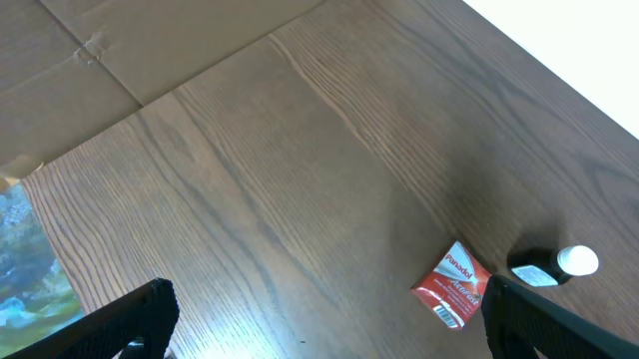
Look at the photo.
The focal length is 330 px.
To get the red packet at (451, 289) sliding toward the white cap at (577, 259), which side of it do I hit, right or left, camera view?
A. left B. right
A.
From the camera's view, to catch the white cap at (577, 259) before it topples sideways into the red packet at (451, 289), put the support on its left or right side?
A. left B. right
A.
